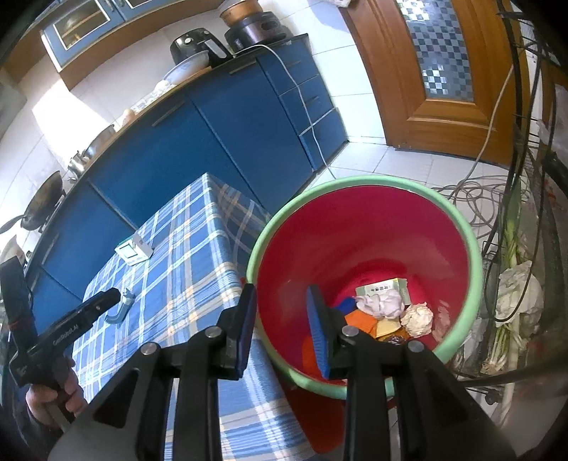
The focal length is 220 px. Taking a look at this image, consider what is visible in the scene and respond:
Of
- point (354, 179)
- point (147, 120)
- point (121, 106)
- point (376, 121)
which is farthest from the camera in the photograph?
point (376, 121)

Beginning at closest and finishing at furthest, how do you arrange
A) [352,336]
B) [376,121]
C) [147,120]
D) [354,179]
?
[352,336] → [354,179] → [147,120] → [376,121]

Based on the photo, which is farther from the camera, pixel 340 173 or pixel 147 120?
pixel 340 173

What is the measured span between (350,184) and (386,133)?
1.038 meters

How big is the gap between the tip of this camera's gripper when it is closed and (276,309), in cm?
15.1

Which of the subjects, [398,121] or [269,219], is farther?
[398,121]

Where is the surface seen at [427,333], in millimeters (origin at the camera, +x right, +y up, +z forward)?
(235, -159, 266)

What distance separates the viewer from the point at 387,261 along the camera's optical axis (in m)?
0.359

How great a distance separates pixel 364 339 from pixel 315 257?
0.254 meters

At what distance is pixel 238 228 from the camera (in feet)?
1.567

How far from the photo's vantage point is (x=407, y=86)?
713 millimetres

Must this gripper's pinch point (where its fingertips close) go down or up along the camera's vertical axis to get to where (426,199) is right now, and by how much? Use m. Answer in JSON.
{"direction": "up", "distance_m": 0.075}

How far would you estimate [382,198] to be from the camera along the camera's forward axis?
0.827 feet

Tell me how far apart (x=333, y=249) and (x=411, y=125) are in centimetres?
98.6

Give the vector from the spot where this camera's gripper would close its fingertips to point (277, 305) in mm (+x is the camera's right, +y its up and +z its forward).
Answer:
(-6, -55, 143)

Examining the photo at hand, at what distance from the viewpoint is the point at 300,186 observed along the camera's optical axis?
116.0 centimetres

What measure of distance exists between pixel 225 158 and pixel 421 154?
1.013m

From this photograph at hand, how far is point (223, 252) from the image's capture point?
0.249 m

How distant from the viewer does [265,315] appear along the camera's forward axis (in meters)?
0.234

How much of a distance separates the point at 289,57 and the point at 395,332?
119.2 cm

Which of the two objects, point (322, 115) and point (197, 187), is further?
point (322, 115)

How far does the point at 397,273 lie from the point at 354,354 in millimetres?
357

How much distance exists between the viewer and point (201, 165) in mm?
766

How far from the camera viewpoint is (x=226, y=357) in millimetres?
69

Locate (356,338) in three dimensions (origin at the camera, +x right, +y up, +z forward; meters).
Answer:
(0.029, -0.040, 0.073)

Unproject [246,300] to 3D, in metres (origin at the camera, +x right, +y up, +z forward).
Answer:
(-0.017, -0.033, 0.104)

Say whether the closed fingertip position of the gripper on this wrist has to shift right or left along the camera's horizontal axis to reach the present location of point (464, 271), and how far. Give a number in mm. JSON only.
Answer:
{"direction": "right", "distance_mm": 158}
